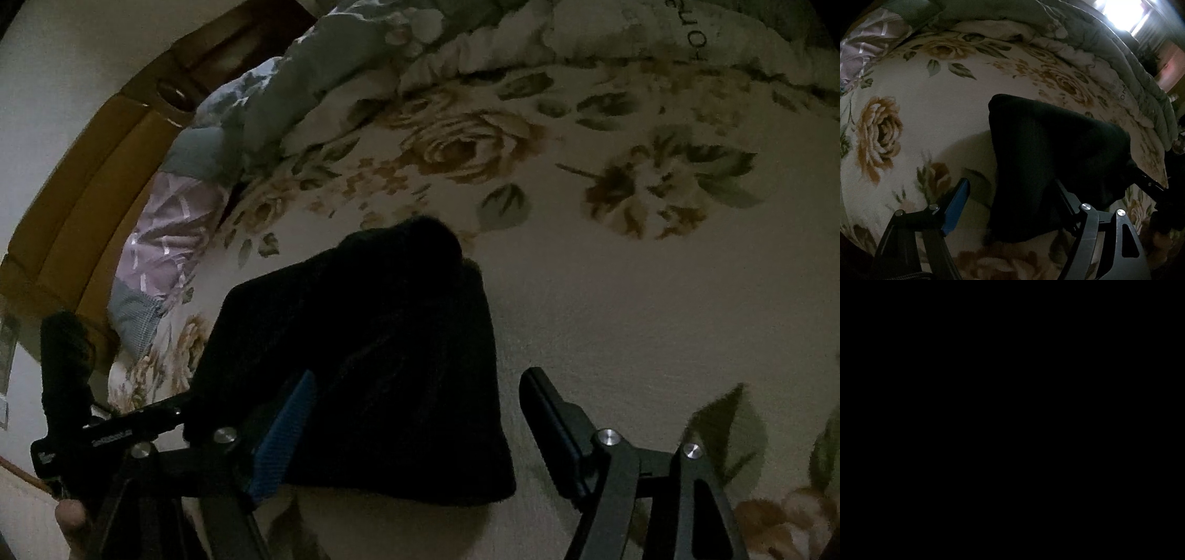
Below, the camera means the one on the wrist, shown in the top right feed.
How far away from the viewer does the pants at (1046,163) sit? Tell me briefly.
Somewhere near 12.6 cm.
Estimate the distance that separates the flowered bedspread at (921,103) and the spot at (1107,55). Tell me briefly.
approx 63.8 cm
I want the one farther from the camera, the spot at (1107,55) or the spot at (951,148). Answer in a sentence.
The spot at (1107,55) is further away.
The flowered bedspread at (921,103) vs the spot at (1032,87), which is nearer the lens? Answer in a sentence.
Pretty sure it's the flowered bedspread at (921,103).
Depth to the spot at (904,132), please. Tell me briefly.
15.2 cm or so.
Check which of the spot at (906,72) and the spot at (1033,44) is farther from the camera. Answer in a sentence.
The spot at (1033,44) is further.
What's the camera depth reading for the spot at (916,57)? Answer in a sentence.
Its depth is about 22.4 cm.
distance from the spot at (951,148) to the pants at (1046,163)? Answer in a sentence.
I get 12.2 cm.
